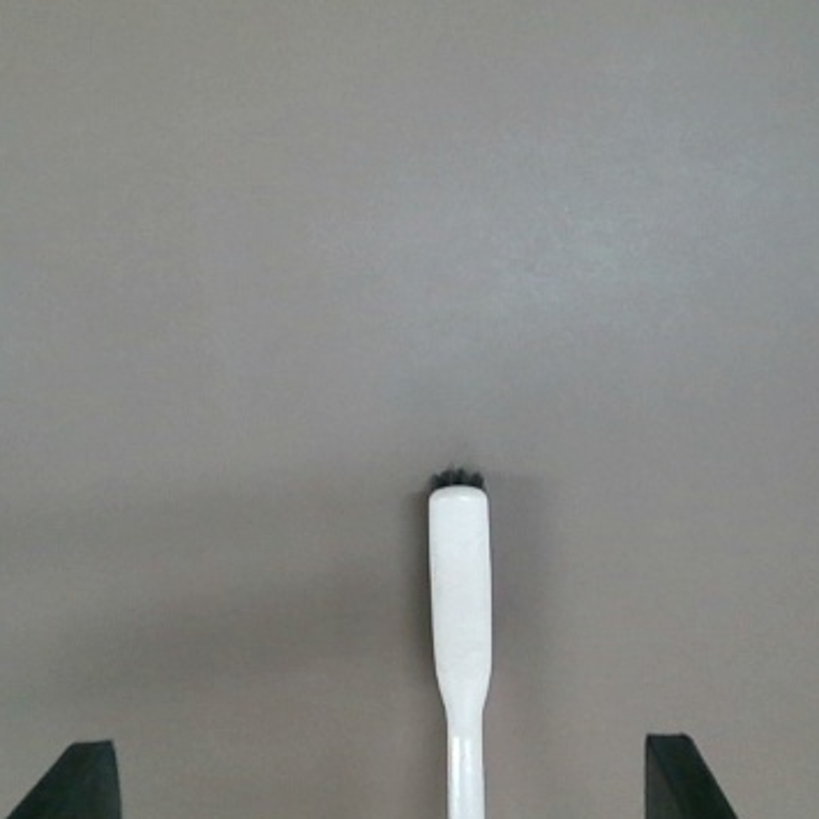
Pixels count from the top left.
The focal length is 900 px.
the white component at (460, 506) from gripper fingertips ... 41.5 cm.
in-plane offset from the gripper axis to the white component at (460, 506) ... Right 2.7 cm / down 3.9 cm.
